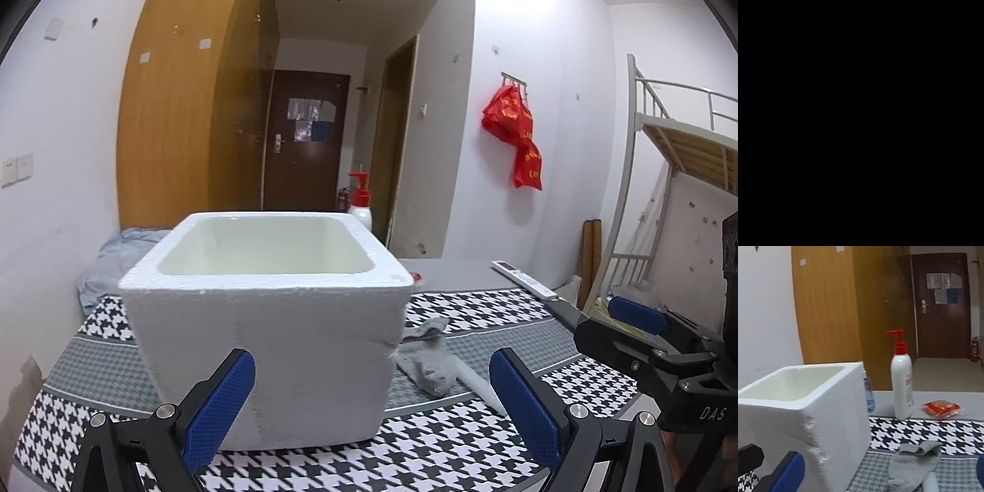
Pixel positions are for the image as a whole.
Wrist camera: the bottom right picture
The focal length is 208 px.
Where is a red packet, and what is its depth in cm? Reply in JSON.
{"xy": [942, 408], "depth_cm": 46.4}
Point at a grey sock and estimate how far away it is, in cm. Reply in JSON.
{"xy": [912, 469], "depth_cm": 30.8}
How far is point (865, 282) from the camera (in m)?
1.532
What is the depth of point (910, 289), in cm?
332.1
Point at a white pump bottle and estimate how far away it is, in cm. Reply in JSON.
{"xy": [902, 387], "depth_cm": 44.3}
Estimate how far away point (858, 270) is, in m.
1.376
